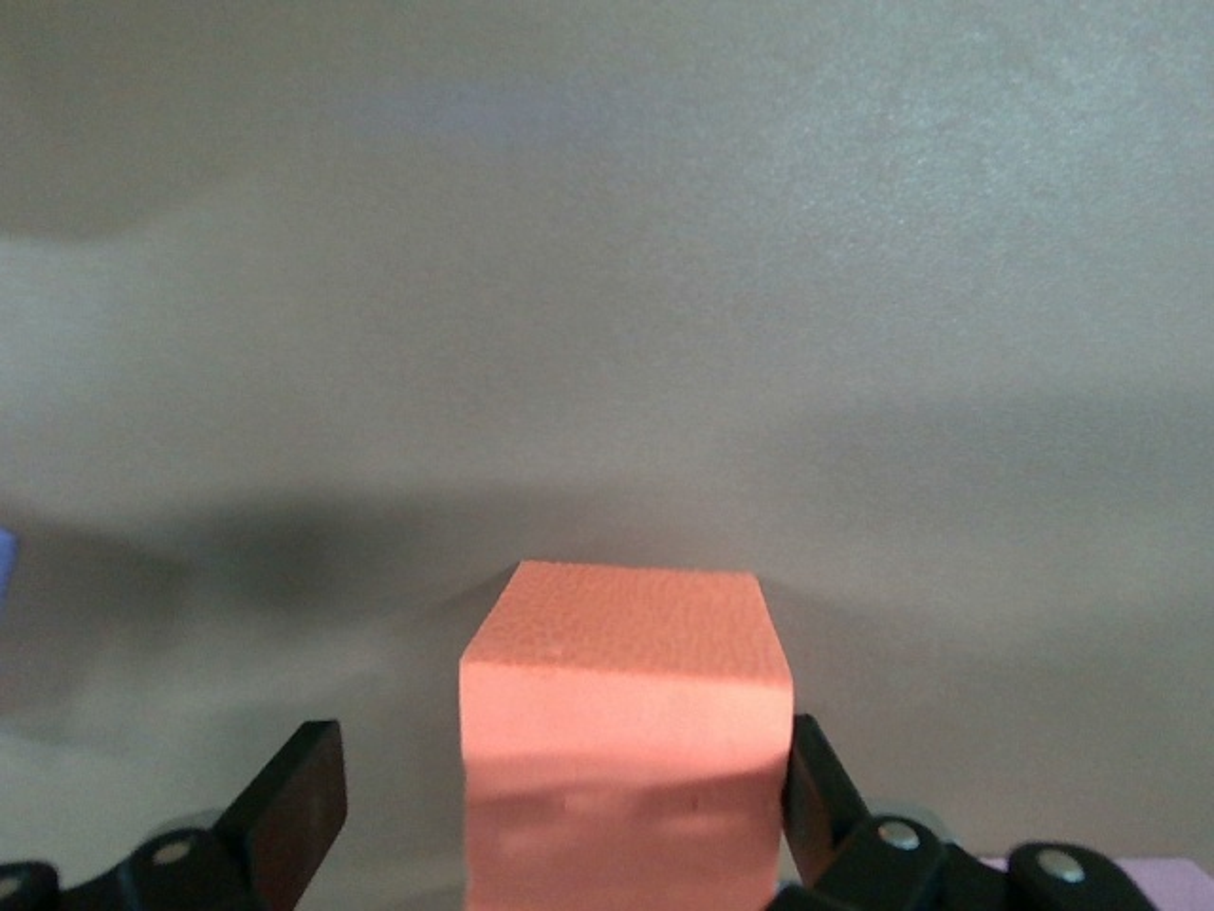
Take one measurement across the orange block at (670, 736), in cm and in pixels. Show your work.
Physical span ≈ 5.8 cm
Opposite edges: (461, 736), (790, 736)
Span in pixels = 790 − 461 = 329 px
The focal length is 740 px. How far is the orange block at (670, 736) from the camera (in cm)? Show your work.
Depth = focal length × physical span ÷ span in pixels = 740 × 5.8 ÷ 329 = 13.0 cm
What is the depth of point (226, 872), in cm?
9.8
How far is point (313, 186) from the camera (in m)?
0.177
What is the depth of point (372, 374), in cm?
18.4
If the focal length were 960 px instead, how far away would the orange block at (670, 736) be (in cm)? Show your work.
Depth = focal length × physical span ÷ span in pixels = 960 × 5.8 ÷ 329 = 16.9 cm
